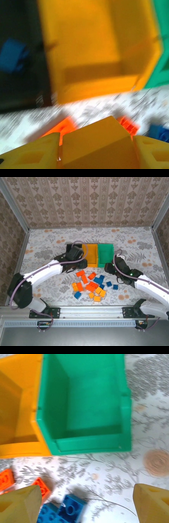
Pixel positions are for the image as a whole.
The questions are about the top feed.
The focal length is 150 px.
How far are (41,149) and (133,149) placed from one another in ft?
0.15

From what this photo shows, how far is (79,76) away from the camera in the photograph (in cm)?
21.2

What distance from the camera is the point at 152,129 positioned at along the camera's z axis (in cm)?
22.7

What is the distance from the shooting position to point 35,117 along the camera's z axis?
0.20 m

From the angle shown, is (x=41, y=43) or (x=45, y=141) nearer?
(x=45, y=141)

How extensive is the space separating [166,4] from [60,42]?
0.687ft

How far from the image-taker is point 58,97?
0.16m

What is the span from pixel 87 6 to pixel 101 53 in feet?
0.24

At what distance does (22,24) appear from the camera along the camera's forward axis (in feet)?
0.66

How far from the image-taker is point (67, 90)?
0.535ft

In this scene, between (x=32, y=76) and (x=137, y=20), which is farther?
(x=32, y=76)

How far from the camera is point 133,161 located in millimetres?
76

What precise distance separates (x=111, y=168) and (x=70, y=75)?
0.15 metres

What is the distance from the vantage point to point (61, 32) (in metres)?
0.21

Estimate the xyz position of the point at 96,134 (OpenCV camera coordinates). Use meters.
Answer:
(0.007, 0.028, 0.084)

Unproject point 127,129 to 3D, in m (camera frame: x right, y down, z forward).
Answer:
(0.062, 0.065, 0.208)

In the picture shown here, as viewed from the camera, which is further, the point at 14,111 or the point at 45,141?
the point at 14,111
